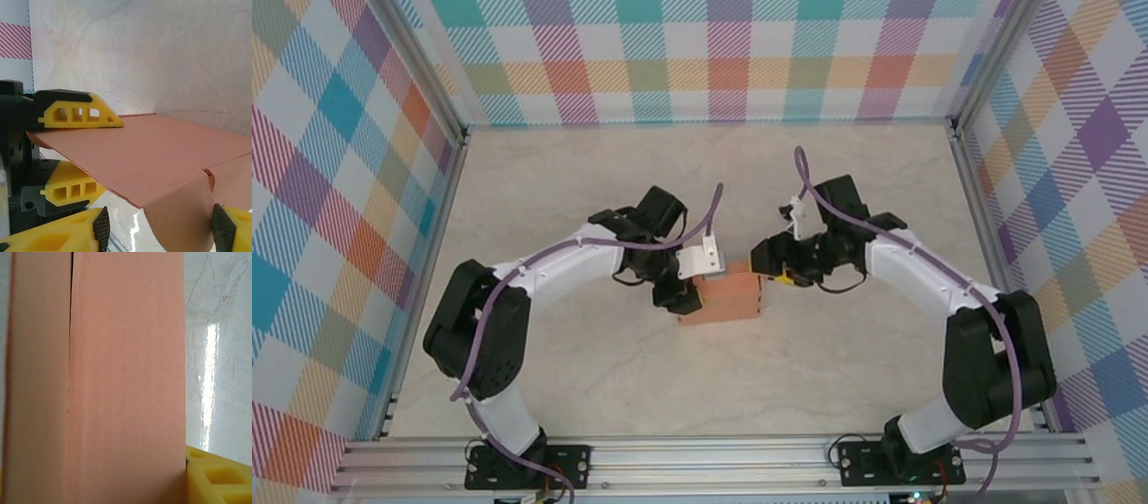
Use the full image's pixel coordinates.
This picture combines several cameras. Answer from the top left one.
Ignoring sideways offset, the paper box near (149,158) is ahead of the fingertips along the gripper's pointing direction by 3 centimetres.
